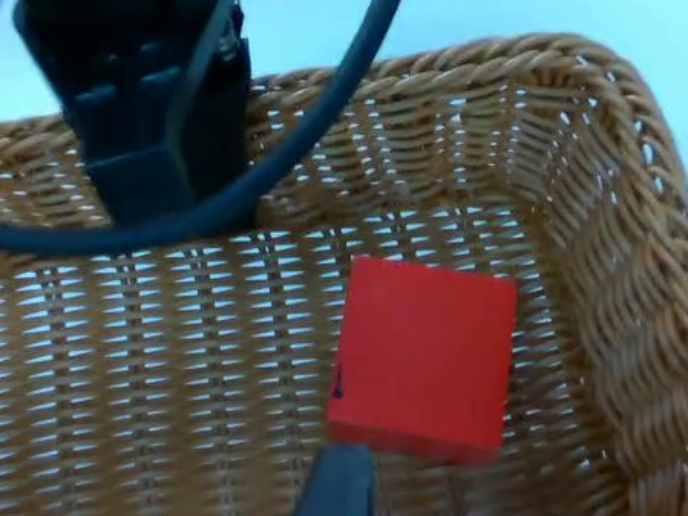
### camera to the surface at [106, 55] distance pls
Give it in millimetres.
241 millimetres

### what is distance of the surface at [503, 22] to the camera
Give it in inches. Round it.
19 inches

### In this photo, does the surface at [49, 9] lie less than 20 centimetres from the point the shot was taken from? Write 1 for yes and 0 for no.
0

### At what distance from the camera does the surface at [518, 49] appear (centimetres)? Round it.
34 centimetres

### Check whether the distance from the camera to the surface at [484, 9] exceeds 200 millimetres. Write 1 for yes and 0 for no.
1

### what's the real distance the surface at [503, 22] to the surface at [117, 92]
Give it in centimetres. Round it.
30 centimetres

